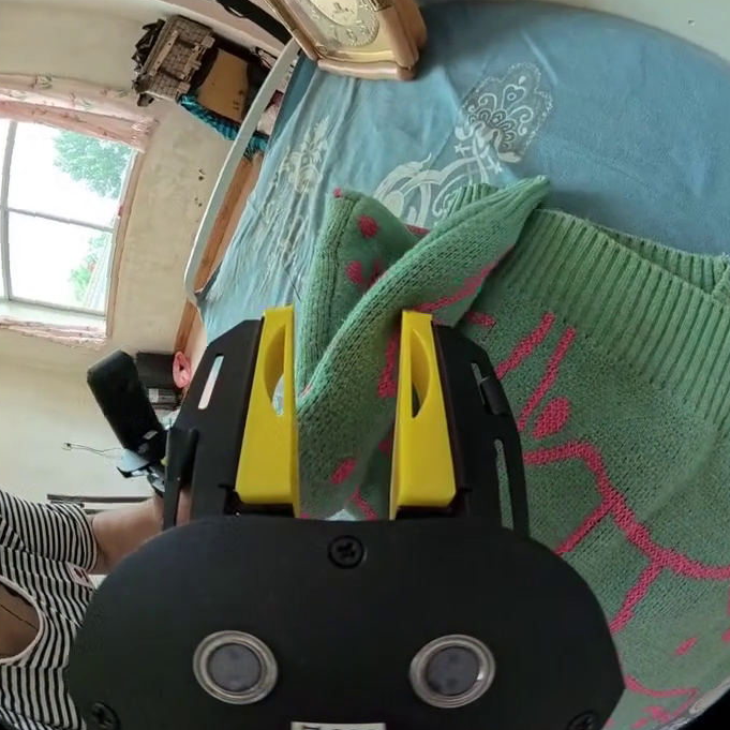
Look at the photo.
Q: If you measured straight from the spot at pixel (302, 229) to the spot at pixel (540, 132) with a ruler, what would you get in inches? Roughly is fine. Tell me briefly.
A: About 15 in apart.
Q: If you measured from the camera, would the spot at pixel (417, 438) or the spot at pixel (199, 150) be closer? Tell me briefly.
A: The spot at pixel (417, 438).
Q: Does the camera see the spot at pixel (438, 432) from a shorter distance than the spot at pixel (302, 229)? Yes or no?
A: yes
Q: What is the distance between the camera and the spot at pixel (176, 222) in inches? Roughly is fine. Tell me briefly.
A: Roughly 83 in from the viewpoint.
